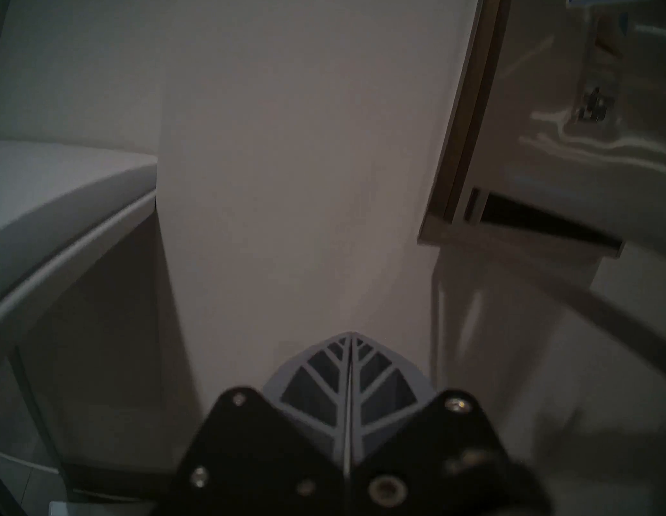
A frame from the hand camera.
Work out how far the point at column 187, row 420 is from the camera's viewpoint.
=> The estimated depth of the point at column 187, row 420 from the camera is 40.3 centimetres.
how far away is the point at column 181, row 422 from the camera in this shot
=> From where the picture was taken, the point at column 181, row 422 is about 40.3 centimetres away.
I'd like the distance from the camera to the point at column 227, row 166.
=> Relative to the camera, the point at column 227, row 166 sits at a depth of 29.4 centimetres.
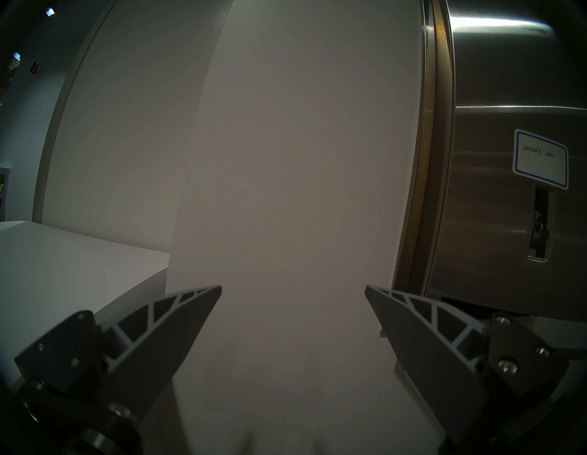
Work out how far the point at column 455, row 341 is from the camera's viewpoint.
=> The estimated depth of the point at column 455, row 341 from the camera is 6.0 centimetres.
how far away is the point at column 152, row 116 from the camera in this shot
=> From where the picture was taken, the point at column 152, row 116 is about 46.1 centimetres away.
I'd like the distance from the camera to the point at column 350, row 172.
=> Relative to the camera, the point at column 350, row 172 sits at a depth of 26.8 centimetres.
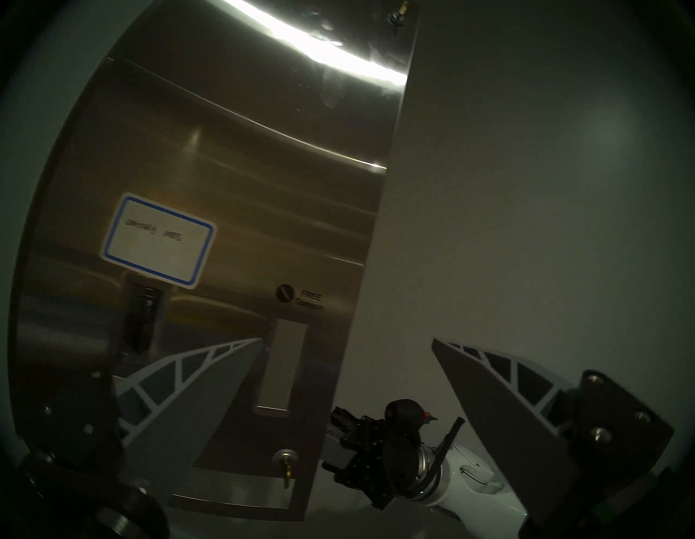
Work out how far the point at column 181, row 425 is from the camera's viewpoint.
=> The estimated depth of the point at column 181, row 425 from the camera is 6.4 centimetres.
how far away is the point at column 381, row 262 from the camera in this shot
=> From where the picture was taken, the point at column 381, row 262 is about 60.6 centimetres away.
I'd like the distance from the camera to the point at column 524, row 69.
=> Relative to the camera, the point at column 524, row 69 sits at a depth of 57.5 centimetres.
